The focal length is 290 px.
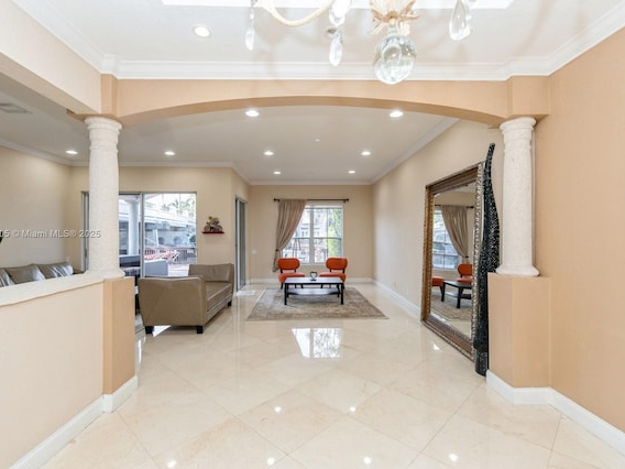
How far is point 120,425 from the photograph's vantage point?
2.08 meters

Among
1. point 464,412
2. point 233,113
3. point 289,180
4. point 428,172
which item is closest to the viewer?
point 464,412

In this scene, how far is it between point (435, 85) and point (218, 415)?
10.3 ft

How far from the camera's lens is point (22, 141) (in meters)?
4.59

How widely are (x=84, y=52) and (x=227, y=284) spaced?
3885 millimetres

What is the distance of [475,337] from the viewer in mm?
2771

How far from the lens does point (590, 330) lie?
6.62ft

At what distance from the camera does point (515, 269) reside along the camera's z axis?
2383mm

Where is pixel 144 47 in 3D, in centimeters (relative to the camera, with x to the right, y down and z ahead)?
(-125, -139, 217)

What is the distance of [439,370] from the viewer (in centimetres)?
291

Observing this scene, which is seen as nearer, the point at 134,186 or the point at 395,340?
the point at 395,340

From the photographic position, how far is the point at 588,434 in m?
1.96

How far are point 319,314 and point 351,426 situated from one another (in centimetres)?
290

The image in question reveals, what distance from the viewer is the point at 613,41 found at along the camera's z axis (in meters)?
1.86

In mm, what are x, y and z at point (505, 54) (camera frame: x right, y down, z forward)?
(1498, -1395, 2267)

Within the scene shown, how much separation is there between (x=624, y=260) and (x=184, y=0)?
10.2 ft

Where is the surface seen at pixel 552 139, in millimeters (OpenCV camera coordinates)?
(1896, -750, 2306)

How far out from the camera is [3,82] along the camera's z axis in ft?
8.75

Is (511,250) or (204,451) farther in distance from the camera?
(511,250)

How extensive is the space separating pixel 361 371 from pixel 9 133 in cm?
584

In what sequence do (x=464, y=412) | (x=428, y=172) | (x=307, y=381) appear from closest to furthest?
(x=464, y=412) → (x=307, y=381) → (x=428, y=172)

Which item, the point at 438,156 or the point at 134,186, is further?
the point at 134,186

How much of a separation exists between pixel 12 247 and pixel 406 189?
6.74 m
